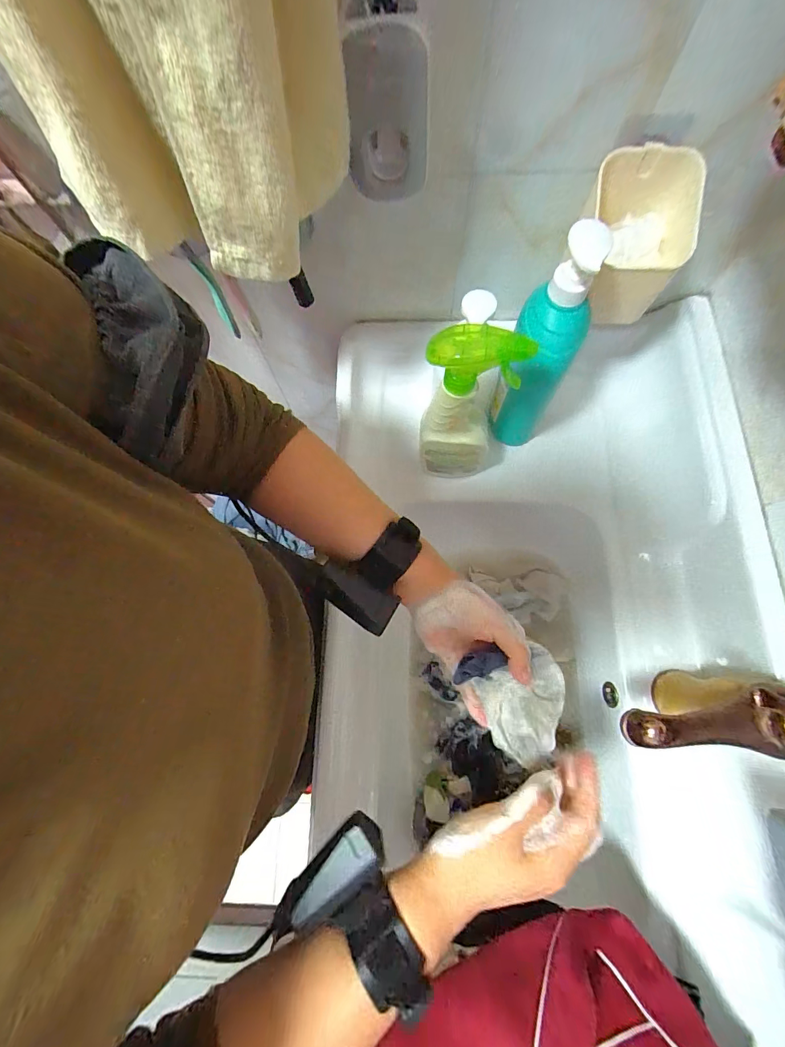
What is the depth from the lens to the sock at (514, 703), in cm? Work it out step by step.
Edges: (476, 651), (548, 759)
Physical size across the line of sight ≈ 11.1 cm
Size in the image = √((548 − 476)² + (759 − 651)²) = 130 px
Focal length ≈ 390 px
Depth = focal length × physical size ÷ size in the image = 390 × 11.1 ÷ 130 = 33.3 cm
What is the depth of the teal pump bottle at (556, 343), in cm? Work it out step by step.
Edges: (603, 224), (495, 440)
Physical size across the line of sight ≈ 27.9 cm
Size in the image = √((603 − 495)² + (440 − 224)²) = 241 px
Depth = focal length × physical size ÷ size in the image = 390 × 27.9 ÷ 241 = 45.1 cm
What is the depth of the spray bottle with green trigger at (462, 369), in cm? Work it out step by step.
Edges: (496, 303), (422, 463)
Physical size across the line of sight ≈ 19.7 cm
Size in the image = √((496 − 422)² + (463 − 303)²) = 176 px
Depth = focal length × physical size ÷ size in the image = 390 × 19.7 ÷ 176 = 43.7 cm
